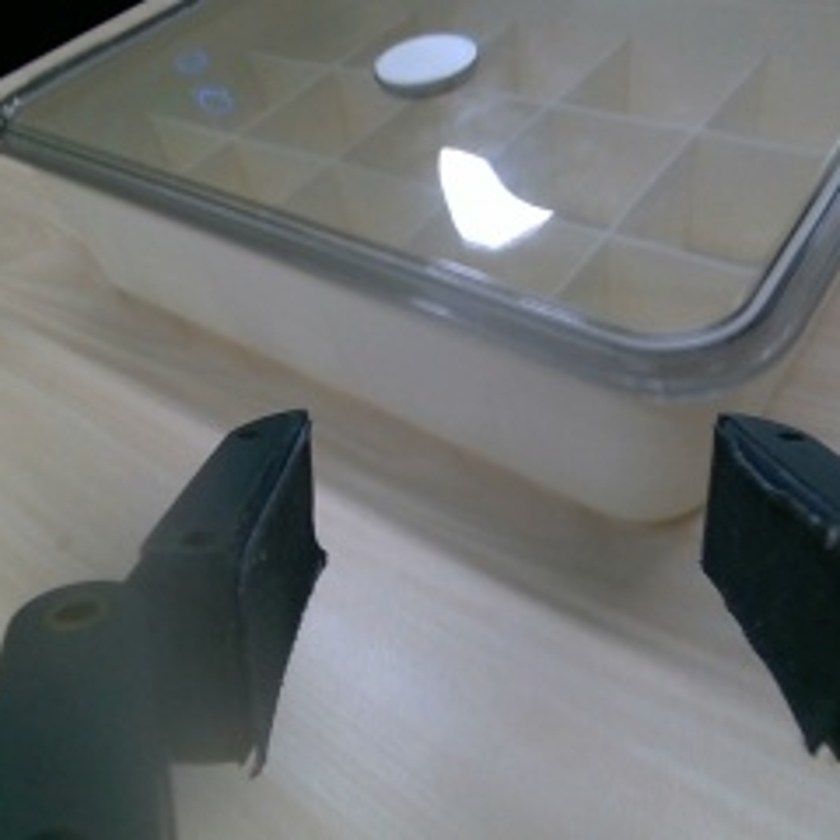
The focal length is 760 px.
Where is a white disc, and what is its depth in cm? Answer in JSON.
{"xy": [425, 61], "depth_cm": 25.4}
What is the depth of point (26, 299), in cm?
34.8
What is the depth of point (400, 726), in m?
0.19
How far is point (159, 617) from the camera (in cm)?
7.0
